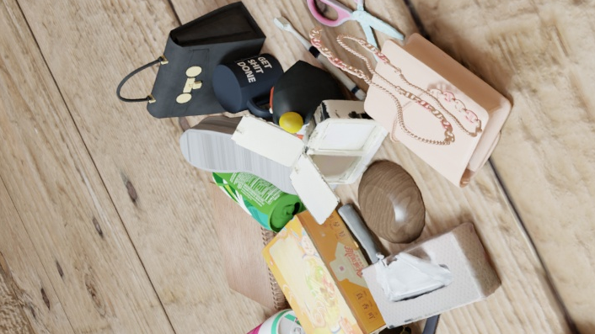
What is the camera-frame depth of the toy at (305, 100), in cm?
102.2
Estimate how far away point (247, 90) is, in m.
1.07
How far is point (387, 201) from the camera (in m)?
1.00
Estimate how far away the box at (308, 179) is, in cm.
94.6
